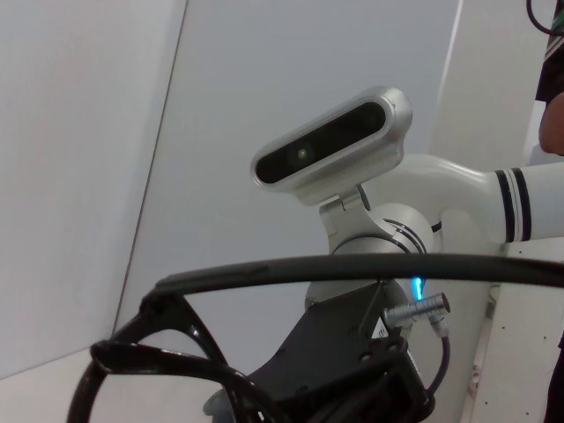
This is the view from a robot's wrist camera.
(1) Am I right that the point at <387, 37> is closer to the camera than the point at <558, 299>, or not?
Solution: Yes.
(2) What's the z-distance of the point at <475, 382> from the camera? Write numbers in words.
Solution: One hundred seventy-five centimetres.
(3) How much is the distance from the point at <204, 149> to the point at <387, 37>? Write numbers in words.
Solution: Thirty centimetres.
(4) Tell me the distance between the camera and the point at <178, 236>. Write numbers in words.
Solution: Seventy-eight centimetres.
